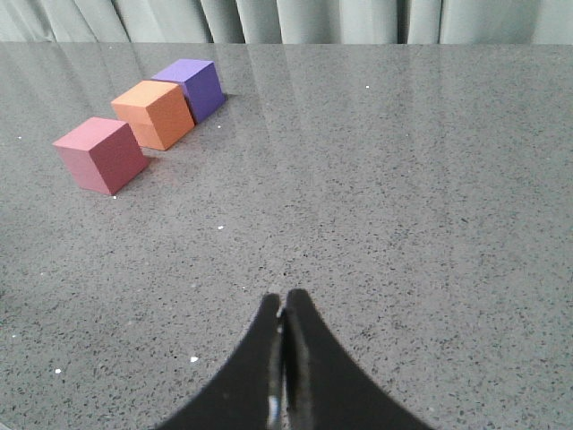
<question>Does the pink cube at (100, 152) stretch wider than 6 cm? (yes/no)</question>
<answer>Yes</answer>
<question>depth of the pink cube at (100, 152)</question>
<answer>46.4 cm</answer>
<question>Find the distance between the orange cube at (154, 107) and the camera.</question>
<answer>51.6 cm</answer>
